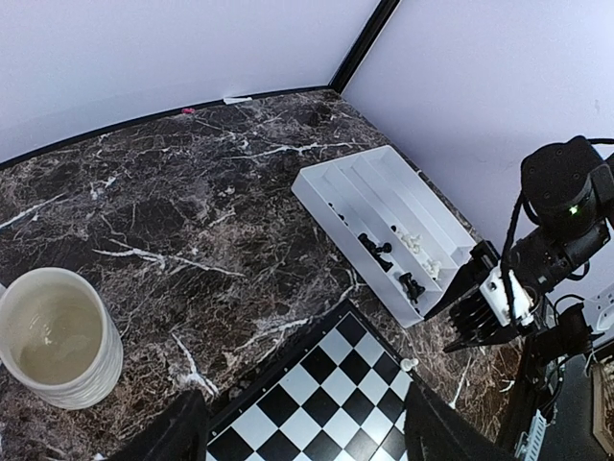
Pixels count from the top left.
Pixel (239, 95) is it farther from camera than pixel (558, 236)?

Yes.

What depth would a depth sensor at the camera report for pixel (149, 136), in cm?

Approx. 42.4 cm.

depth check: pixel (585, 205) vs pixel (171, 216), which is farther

Pixel (171, 216).

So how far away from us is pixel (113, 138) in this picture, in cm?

Approx. 39.4 cm.

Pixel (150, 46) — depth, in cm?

Approx. 37.3 cm.

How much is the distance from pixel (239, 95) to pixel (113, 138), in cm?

Approx. 28.7 cm.

